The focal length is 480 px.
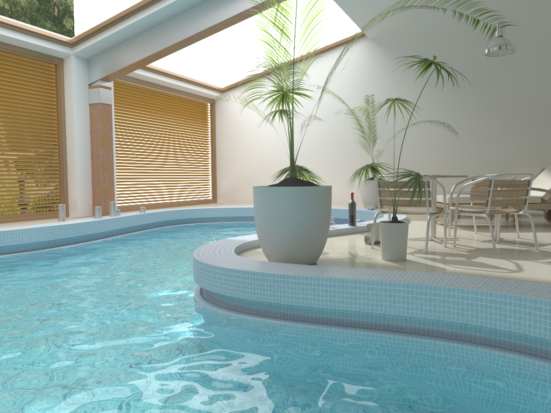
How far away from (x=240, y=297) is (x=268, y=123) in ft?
33.6

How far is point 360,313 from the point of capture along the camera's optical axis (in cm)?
308

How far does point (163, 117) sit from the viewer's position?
1211 cm

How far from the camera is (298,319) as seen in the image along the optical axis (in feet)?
10.7

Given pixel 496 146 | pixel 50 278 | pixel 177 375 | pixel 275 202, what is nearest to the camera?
pixel 177 375

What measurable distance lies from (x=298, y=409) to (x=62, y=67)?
8.80 m

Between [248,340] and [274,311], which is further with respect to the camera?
[274,311]

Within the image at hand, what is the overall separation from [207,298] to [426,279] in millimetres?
1774

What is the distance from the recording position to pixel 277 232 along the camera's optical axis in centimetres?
373

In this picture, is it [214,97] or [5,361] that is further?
[214,97]

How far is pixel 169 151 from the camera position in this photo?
12362 millimetres

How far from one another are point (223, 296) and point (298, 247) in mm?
692

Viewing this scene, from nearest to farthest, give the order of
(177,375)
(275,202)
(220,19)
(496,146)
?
(177,375), (275,202), (220,19), (496,146)

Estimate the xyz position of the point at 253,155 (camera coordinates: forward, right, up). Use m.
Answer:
(13.41, -0.61, 1.43)

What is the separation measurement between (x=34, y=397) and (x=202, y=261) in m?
1.67

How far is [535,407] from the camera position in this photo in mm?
1990

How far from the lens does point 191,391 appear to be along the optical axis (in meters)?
2.18

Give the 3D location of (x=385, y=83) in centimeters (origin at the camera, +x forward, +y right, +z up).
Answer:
(1176, 271, 303)

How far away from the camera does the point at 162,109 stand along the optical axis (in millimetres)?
12112

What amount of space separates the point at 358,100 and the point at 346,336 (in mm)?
9943

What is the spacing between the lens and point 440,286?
9.09 ft

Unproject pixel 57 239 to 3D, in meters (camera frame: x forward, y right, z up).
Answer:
(6.83, -3.12, -0.47)

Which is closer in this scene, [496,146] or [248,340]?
[248,340]
